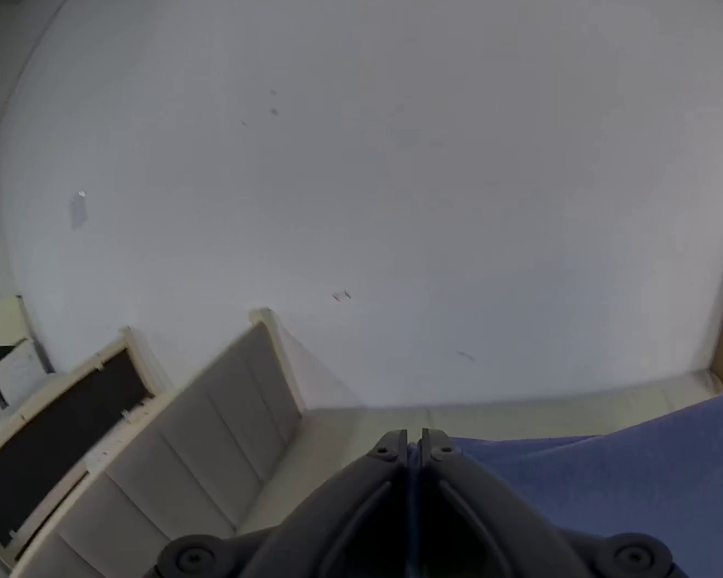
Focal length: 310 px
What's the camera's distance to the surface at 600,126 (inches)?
The depth of the surface at 600,126 is 21.3 in.

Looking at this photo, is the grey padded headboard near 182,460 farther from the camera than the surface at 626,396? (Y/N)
N.

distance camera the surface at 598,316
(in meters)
The estimated depth of the surface at 598,316 from the camera is 0.687 m.

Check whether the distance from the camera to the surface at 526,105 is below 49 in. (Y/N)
Y.

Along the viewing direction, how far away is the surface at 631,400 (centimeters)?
The distance from the camera to the surface at 631,400 is 63.9 cm.

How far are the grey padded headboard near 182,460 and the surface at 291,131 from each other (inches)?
In the real scene, the grey padded headboard near 182,460 and the surface at 291,131 are separated by 32.7 in, point to point.

